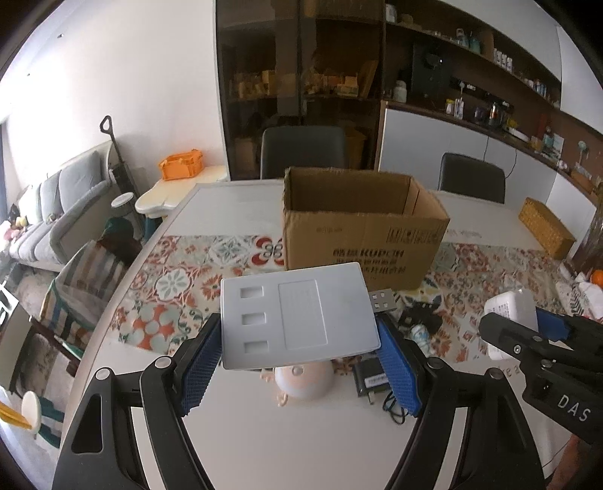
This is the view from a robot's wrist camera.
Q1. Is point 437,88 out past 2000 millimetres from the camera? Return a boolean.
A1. false

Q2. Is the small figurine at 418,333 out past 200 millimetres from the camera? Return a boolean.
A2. true

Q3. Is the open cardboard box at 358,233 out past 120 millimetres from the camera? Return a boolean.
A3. true

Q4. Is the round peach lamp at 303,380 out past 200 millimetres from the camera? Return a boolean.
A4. true

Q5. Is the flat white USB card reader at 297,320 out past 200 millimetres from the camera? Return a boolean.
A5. false

